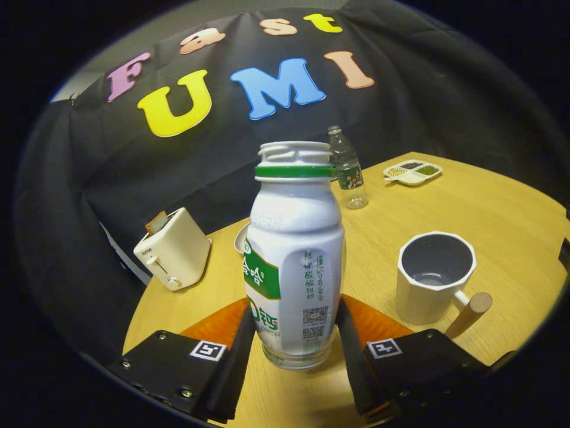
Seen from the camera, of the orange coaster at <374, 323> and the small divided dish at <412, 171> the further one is the small divided dish.
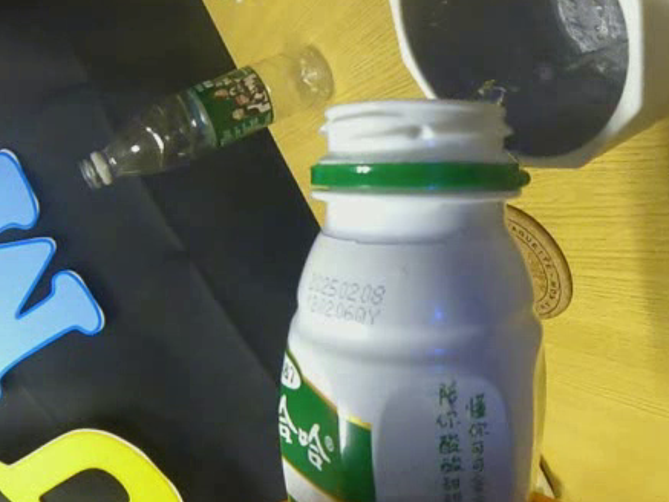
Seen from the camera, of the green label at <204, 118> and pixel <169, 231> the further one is pixel <169, 231>.
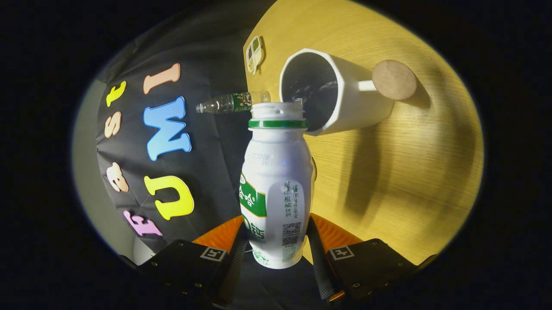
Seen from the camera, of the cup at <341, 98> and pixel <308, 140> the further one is pixel <308, 140>.
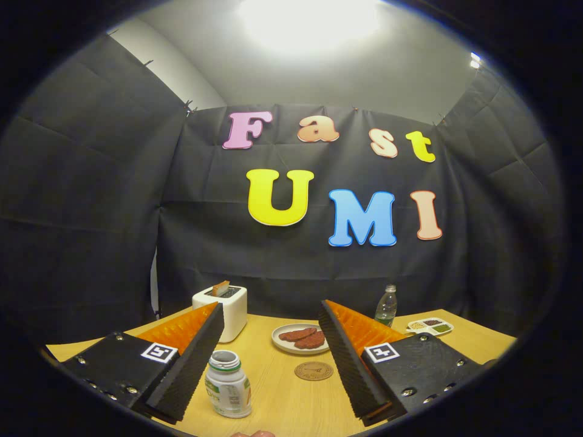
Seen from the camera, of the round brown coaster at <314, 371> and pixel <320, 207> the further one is pixel <320, 207>.
